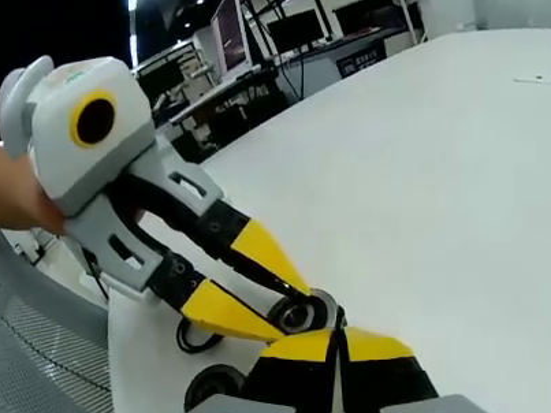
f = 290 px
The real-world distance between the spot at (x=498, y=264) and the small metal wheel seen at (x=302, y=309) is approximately 10.5 cm.
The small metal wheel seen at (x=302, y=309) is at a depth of 13.8 cm.
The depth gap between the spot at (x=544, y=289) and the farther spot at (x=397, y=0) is 178.4 cm.
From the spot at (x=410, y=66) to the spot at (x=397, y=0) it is 211.5 cm.
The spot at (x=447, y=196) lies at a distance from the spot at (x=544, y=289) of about 10.1 cm.
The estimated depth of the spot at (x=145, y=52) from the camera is 456.2 cm.
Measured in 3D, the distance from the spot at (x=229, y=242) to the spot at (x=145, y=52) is 585.1 cm.
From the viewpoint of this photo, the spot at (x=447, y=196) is 17.6 cm away.
